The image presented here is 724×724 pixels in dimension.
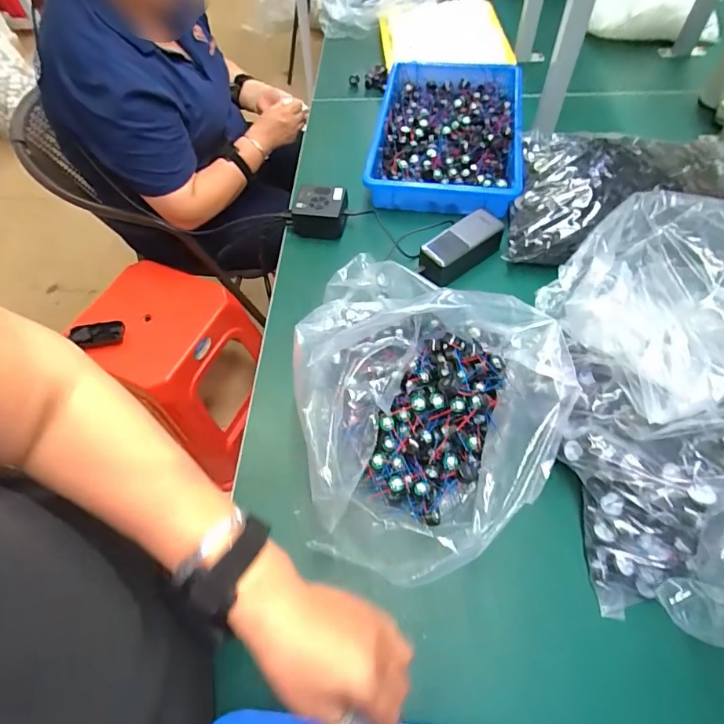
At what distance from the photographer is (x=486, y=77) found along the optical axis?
89.8 centimetres

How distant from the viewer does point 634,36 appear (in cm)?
102.0

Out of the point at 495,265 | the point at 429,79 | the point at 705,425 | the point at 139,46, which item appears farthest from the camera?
the point at 429,79

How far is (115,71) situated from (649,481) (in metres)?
0.971

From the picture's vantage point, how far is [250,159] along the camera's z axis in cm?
101.5

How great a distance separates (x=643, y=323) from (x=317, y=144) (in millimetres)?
806

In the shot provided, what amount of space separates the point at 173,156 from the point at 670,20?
3.501 feet

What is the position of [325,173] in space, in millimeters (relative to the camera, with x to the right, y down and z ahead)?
(-80, -413, 1015)

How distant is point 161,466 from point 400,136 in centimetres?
76.0

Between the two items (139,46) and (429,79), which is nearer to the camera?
(139,46)

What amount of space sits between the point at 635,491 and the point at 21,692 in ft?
1.524

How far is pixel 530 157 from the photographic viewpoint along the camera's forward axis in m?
0.726

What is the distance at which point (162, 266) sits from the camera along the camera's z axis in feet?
3.673

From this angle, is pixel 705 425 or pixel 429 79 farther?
pixel 429 79

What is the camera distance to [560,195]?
0.653m

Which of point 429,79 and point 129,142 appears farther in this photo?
point 429,79

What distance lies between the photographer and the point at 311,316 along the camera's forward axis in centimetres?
56.2

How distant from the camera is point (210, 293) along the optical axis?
3.466 ft

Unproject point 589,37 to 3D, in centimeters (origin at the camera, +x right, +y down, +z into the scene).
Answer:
(50.4, -72.0, 103.0)

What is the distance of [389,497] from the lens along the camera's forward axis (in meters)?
0.503

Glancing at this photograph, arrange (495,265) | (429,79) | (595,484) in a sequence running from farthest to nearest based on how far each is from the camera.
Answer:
(429,79) > (495,265) > (595,484)

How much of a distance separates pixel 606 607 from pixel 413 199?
61.4 centimetres

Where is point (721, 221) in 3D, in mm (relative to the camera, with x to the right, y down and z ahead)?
(371, -146, 479)
